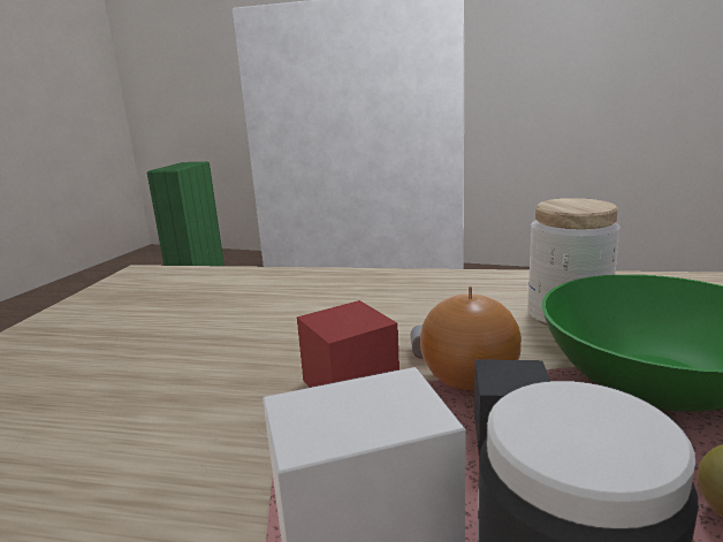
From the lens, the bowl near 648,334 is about 18.4 in away.
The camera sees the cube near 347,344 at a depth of 15.4 in.
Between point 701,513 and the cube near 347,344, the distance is 9.3 in.
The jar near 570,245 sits 19.1 in from the camera.
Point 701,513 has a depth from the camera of 11.5 in.
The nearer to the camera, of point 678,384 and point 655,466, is point 655,466.
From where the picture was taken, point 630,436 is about 7.9 in away.
